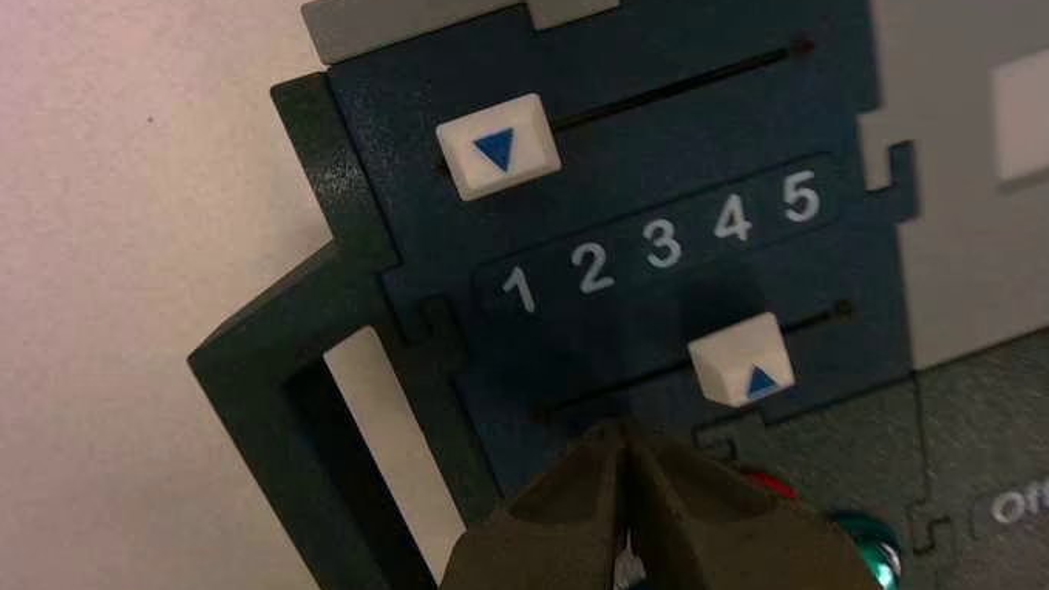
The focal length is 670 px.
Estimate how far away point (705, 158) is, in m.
0.128
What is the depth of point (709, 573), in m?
0.084
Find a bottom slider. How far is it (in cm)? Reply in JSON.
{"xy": [742, 365], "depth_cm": 13.0}
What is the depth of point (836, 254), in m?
0.139
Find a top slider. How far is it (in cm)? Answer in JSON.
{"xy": [496, 147], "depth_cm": 10.8}
